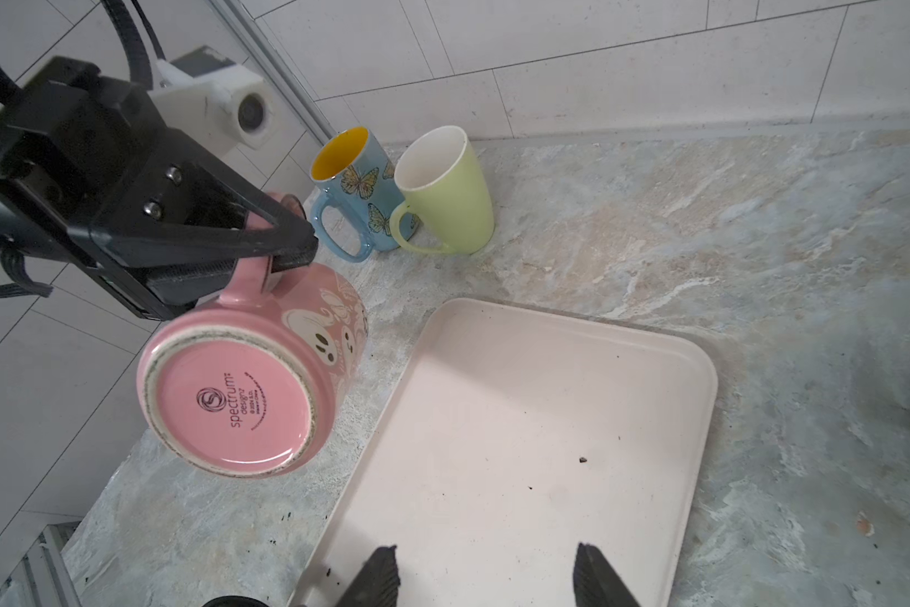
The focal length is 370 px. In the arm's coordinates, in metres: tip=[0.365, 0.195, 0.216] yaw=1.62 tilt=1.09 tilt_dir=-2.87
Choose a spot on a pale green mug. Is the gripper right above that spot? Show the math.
Pale green mug: pixel (448, 192)
Where the gripper would land: (596, 594)
Gap right in the image ≈ -0.073 m
Gap up in the image ≈ 0.310 m
Image right, in the arm's axes = (cos(yaw), sin(yaw)) = (cos(1.62), sin(1.62)) = (-0.049, 0.999)
Image up, in the arm's axes = (-sin(yaw), cos(yaw)) = (-0.999, -0.049)
Move = gap right × image right + gap up × image up = -0.073 × (-0.049, 0.999) + 0.310 × (-0.999, -0.049) = (-0.306, -0.088) m
Goal = tip + move = (0.365, 0.195) + (-0.306, -0.088) = (0.059, 0.107) m
Distance to move = √((-0.306)² + (-0.088)²) = 0.318 m
Lined up (within 0.02 m)? 0.318 ≥ 0.02, so no
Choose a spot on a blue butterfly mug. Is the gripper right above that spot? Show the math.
Blue butterfly mug: pixel (354, 192)
Where the gripper would land: (596, 594)
Gap right in the image ≈ -0.192 m
Gap up in the image ≈ 0.368 m
Image right, in the arm's axes = (cos(yaw), sin(yaw)) = (cos(1.62), sin(1.62)) = (-0.049, 0.999)
Image up, in the arm's axes = (-sin(yaw), cos(yaw)) = (-0.999, -0.049)
Move = gap right × image right + gap up × image up = -0.192 × (-0.049, 0.999) + 0.368 × (-0.999, -0.049) = (-0.358, -0.210) m
Goal = tip + move = (0.365, 0.195) + (-0.358, -0.210) = (0.007, -0.015) m
Distance to move = √((-0.358)² + (-0.210)²) = 0.415 m
Lined up (within 0.02 m)? 0.415 ≥ 0.02, so no
